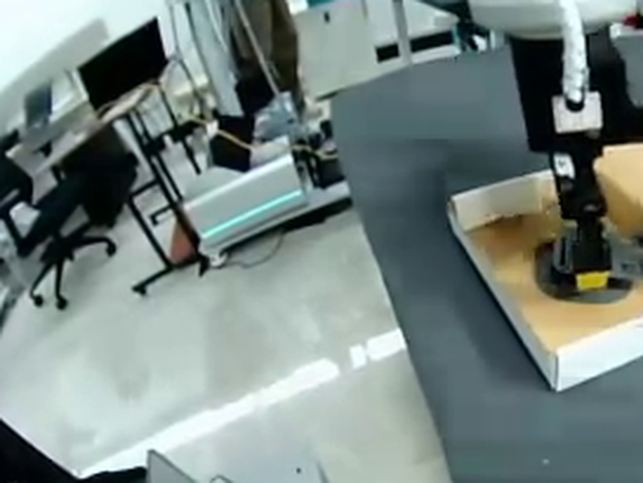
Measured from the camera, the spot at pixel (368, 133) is 0.692 metres away.
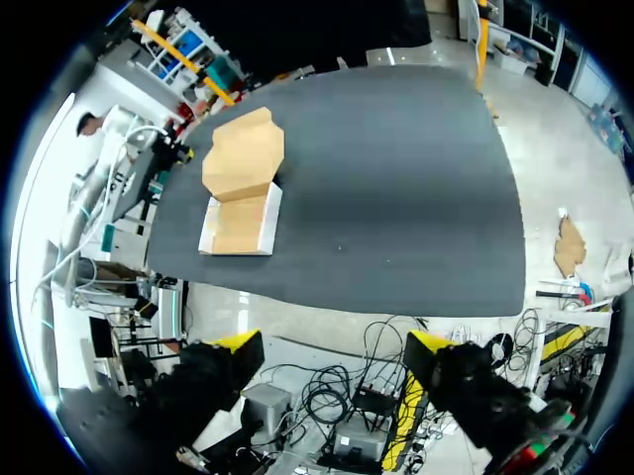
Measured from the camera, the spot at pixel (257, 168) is 0.389 metres away.
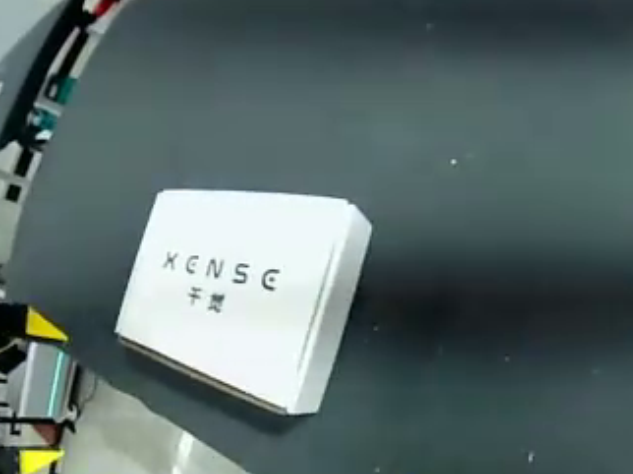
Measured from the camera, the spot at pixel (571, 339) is 0.218 metres away.
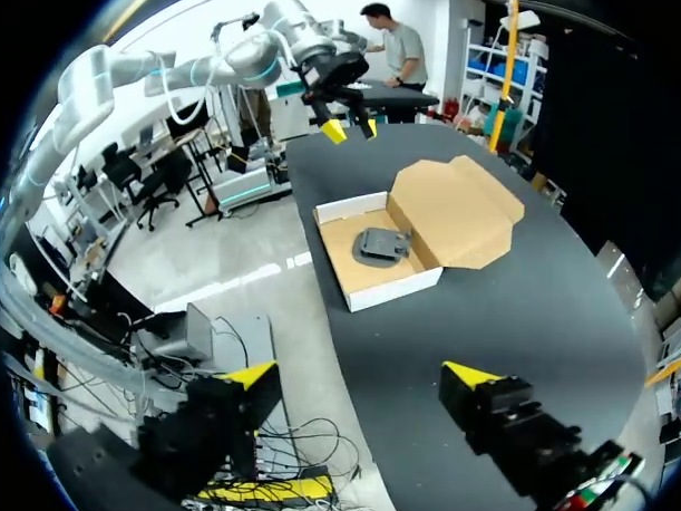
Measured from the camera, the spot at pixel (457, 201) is 0.371 metres away.
